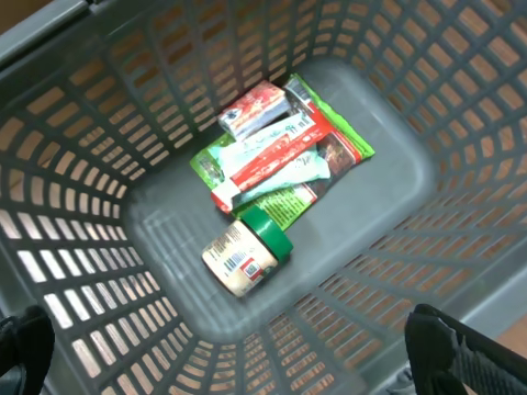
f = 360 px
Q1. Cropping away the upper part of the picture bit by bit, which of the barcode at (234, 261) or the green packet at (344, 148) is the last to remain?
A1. the barcode

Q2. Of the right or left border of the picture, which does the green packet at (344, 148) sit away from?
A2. left

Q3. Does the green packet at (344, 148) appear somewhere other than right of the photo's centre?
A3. no

